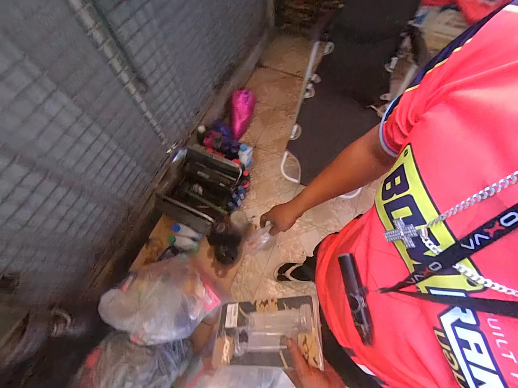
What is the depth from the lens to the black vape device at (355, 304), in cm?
31.7
